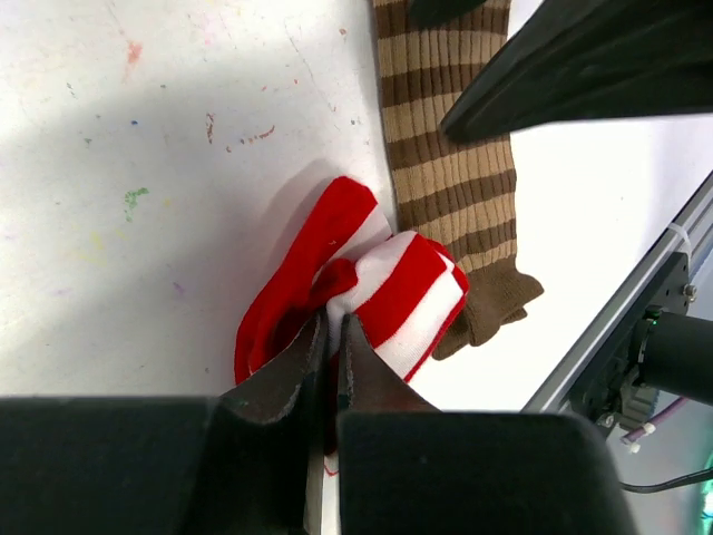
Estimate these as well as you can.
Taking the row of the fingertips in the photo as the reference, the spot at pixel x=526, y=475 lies below it.
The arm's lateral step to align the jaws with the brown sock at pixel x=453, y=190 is 5 cm right.
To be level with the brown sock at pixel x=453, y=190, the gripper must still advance 7 cm.
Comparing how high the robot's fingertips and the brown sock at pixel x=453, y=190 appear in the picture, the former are lower.
